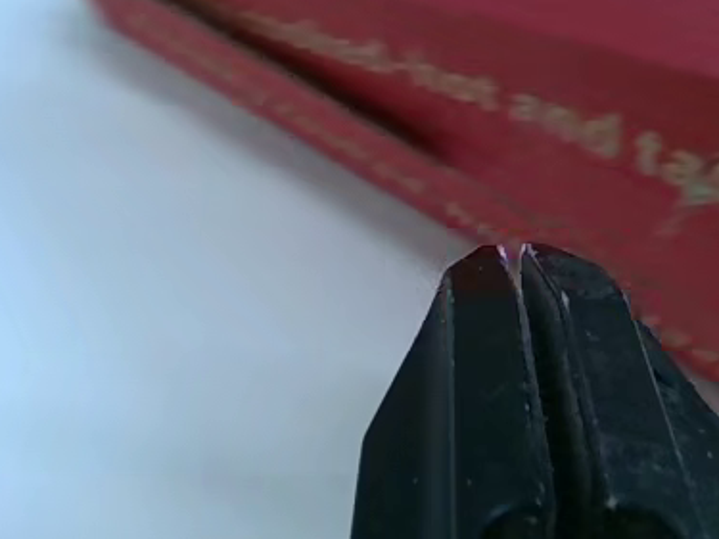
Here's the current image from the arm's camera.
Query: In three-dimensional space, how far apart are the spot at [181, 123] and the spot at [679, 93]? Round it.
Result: 14 cm
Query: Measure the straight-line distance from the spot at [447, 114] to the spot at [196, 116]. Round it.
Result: 9 cm
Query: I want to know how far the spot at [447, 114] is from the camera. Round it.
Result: 14 cm
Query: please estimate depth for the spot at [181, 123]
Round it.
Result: 20 cm
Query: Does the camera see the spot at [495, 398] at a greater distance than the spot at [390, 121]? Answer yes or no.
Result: no
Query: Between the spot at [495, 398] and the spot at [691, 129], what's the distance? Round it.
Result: 6 cm
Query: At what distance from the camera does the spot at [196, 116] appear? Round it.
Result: 20 cm
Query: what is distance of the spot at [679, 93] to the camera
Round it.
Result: 10 cm
